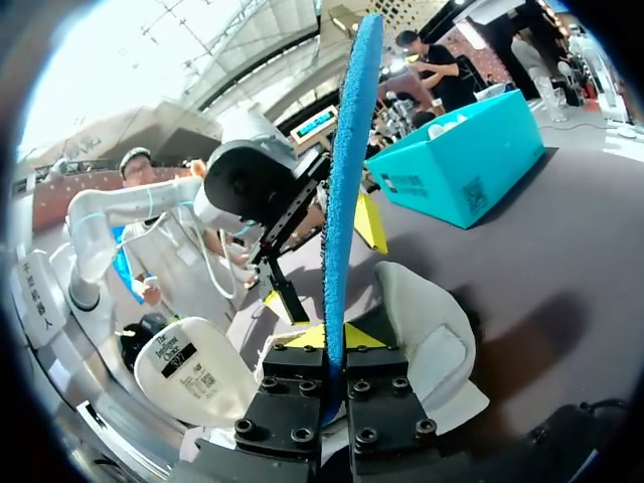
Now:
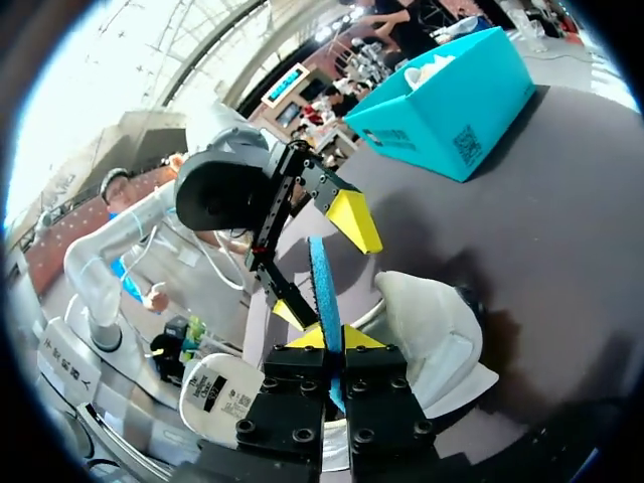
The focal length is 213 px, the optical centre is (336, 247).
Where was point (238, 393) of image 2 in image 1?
[204, 370]
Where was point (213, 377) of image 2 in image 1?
[184, 343]
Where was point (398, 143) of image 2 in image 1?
[412, 189]
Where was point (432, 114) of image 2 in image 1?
[447, 160]
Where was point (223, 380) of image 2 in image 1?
[193, 350]
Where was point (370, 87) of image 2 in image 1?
[394, 142]
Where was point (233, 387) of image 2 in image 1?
[201, 362]
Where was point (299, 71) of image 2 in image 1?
[331, 114]
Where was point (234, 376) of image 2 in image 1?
[206, 349]
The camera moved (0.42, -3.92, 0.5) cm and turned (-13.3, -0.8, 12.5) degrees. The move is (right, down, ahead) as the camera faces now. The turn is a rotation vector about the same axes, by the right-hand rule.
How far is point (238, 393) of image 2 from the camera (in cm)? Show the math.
In image 1: (204, 370)
Lens distortion: too large to triangulate
Depth ≈ 12.9 cm
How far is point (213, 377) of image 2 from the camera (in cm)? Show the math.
In image 1: (184, 343)
Lens distortion: too large to triangulate
Depth ≈ 12.2 cm
